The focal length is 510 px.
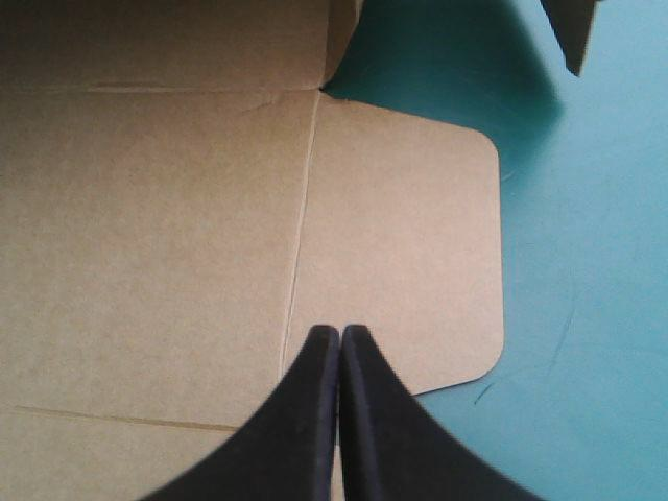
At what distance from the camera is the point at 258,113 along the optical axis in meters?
0.293

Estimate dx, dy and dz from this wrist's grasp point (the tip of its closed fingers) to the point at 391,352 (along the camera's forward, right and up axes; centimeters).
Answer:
(11.0, 2.5, -2.5)

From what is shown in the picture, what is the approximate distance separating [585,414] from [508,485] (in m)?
0.176

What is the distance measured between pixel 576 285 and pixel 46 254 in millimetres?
266

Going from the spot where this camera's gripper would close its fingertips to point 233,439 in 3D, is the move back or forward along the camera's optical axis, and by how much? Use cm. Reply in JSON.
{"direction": "back", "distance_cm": 4.9}

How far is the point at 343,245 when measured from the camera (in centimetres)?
25.4

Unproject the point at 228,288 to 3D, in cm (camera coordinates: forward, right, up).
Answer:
(25.5, -5.2, -3.1)

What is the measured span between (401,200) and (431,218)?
18mm

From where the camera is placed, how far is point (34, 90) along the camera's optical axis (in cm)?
32.3

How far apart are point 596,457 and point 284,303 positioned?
5.71 inches

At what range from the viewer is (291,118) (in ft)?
0.946

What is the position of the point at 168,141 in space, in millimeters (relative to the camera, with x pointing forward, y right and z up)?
(294, -93, 48)

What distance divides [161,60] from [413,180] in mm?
176

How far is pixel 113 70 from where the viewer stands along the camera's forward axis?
1.053 ft

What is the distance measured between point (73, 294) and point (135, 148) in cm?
8.7

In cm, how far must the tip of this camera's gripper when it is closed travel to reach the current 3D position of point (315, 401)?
3.8

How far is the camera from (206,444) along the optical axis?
228 millimetres

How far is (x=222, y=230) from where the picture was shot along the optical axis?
0.267 m

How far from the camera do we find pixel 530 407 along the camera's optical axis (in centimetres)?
21.6

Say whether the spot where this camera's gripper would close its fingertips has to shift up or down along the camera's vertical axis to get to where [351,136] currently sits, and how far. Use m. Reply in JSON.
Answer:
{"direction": "up", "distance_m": 0.081}

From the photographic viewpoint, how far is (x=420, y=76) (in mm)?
288

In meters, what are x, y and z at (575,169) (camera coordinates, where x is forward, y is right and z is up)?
(0.254, 0.119, 0.028)
